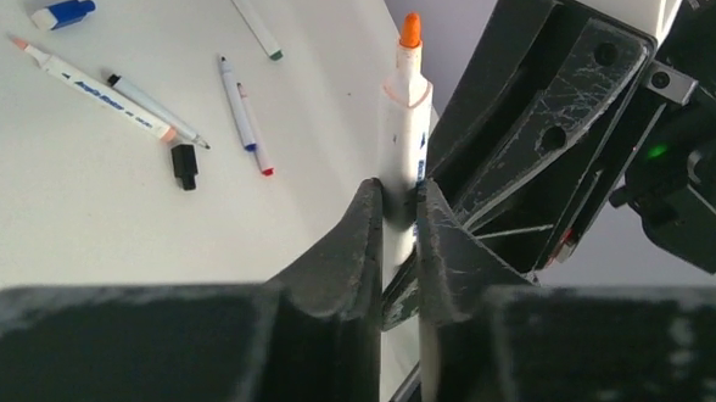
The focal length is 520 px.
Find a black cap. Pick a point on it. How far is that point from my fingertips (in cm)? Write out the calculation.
Where the fingertips would meet: pixel (401, 194), depth ≈ 14.9 cm
Black cap: pixel (183, 154), depth ≈ 38.0 cm
Forward = object depth - fingertip depth = 38.0 - 14.9 = 23.1 cm
Right of the fingertips ≈ -16.2 cm
Down from the fingertips ≈ -0.2 cm
Straight-line distance = sqrt(forward^2 + right^2 + down^2) = sqrt(23.1^2 + (-16.2)^2 + (-0.2)^2) = 28.2 cm
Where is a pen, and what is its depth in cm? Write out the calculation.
Location: (129, 90)
Edge pixels: (110, 77), (210, 146)
Size in pixels = sqrt((210 - 110)^2 + (146 - 77)^2) = 121 px
Physical size ≈ 8.6 cm
Depth = focal length * physical size / size in pixels = 520 * 8.6 / 121 = 37.0 cm
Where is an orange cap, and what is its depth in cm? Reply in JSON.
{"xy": [413, 33], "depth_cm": 11.5}
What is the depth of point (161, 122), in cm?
37.8
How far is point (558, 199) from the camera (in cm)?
19.5
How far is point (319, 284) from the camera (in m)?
0.079
